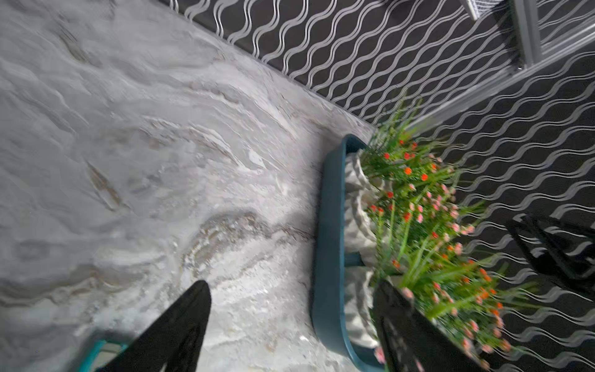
Only counting the approach direction, the white pot @ (362, 336) is forward of the fingertip plane by 82 mm.
Relative to the end effector, the potted gypsophila @ (401, 212) falls on the right.
The gripper is lined up with the white pot @ (362, 336) once it moves 86 mm to the right and 192 mm down.
